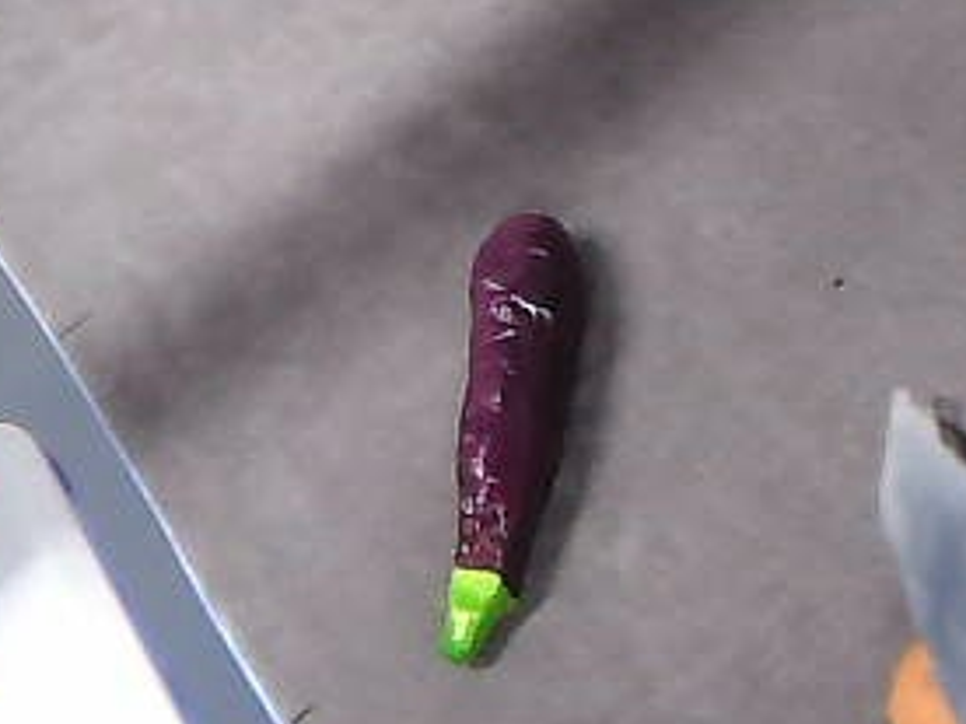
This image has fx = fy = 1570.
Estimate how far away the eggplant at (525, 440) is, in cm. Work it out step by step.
True size ≈ 3.8 cm
Edges: (458, 435), (563, 443)
Apparent size = √((563 − 458)² + (443 − 435)²) = 105 px
Distance = focal length × true size ÷ apparent size = 1570 × 3.8 ÷ 105 = 56.8 cm
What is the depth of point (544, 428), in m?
0.564
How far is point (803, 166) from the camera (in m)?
0.611
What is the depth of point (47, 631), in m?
0.607
